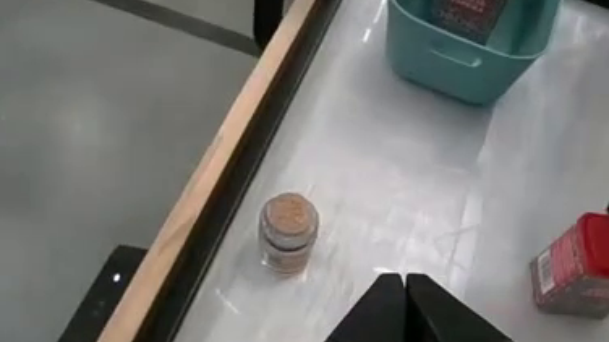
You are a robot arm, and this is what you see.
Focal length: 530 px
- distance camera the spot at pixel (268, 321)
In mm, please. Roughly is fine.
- 367 millimetres.
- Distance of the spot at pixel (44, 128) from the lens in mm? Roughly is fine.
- 1468 millimetres.
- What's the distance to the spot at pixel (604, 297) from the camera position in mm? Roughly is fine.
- 348 millimetres.
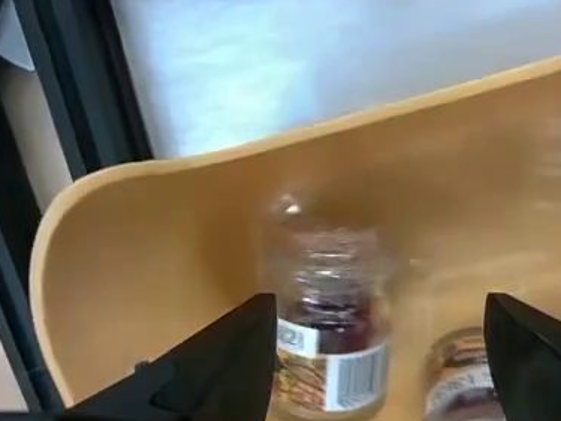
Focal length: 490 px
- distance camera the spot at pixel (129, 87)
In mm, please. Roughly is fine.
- 174 millimetres.
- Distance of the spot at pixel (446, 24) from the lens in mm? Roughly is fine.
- 141 millimetres.
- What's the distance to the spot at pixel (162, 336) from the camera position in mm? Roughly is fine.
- 132 millimetres.
